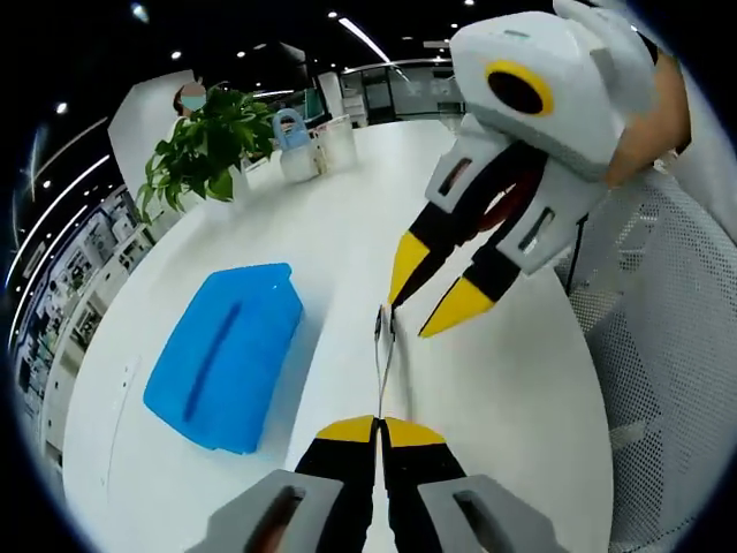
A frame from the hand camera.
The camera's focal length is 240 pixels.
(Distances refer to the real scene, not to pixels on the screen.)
1. Between the spot at column 346, row 427 and the spot at column 464, row 154, how far is it? A rough figure will do.
15 centimeters
2. Under 20 centimeters from the camera, the spot at column 464, row 154?
Yes
3. What's the depth to the spot at column 346, row 427? A rough figure will do.
9 centimeters
4. From the camera, how far is the spot at column 324, row 242? A rough figure will do.
32 centimeters
5. The spot at column 279, row 287 and the spot at column 395, row 114: which is further from the camera?
The spot at column 395, row 114
